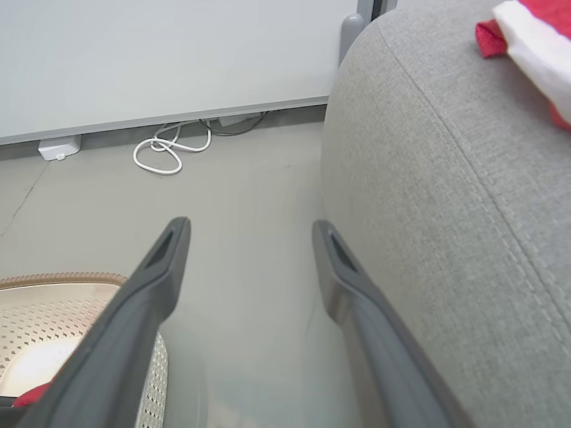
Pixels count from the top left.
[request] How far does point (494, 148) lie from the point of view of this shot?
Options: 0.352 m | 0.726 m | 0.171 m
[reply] 0.171 m
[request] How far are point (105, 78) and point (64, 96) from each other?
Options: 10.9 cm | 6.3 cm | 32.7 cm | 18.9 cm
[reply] 10.9 cm
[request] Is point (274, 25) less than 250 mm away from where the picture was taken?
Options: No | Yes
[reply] No
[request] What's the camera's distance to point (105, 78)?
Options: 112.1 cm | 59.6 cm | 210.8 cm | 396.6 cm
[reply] 59.6 cm
